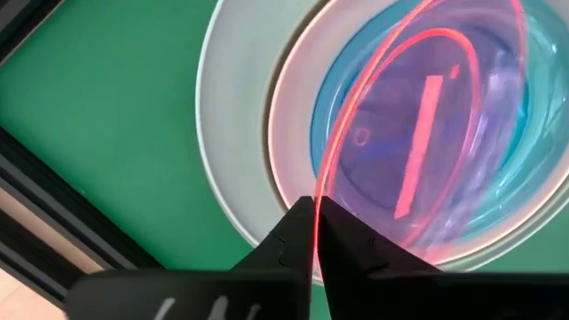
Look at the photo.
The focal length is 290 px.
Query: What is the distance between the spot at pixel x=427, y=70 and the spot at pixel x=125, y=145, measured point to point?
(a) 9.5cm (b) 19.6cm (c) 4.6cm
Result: b
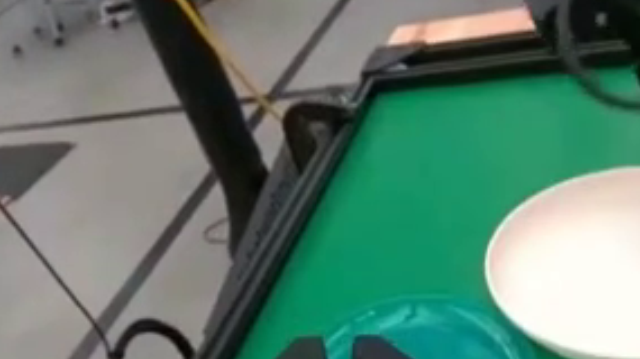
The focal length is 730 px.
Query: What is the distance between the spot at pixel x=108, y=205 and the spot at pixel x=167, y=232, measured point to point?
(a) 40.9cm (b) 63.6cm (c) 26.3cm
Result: a
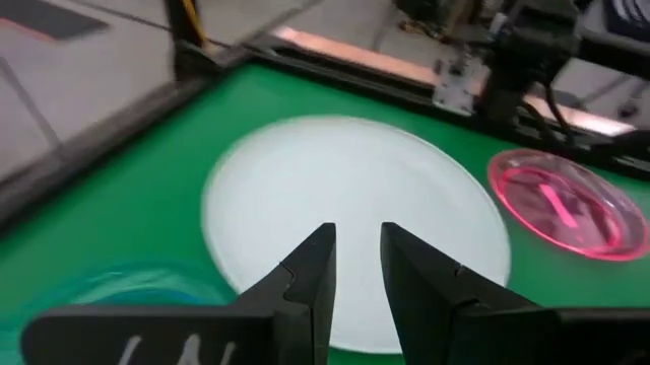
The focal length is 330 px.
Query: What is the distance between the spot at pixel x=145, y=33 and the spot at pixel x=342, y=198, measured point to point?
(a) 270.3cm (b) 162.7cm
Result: a
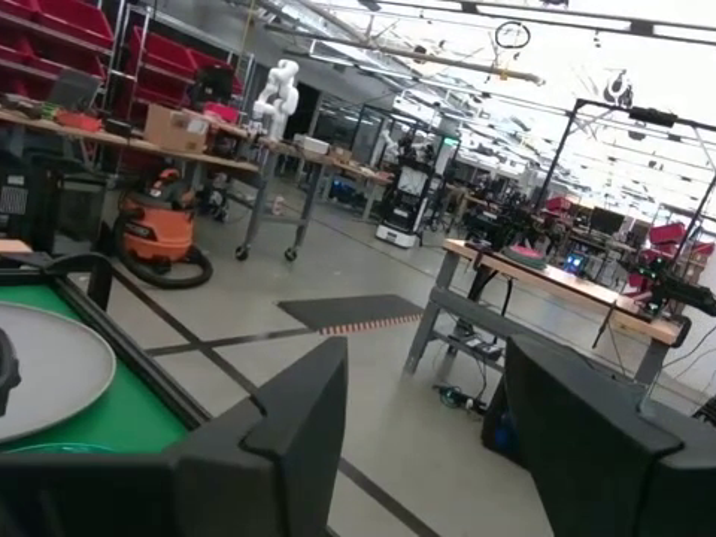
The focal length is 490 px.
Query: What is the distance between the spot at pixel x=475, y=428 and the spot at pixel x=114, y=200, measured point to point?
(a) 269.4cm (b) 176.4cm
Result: a
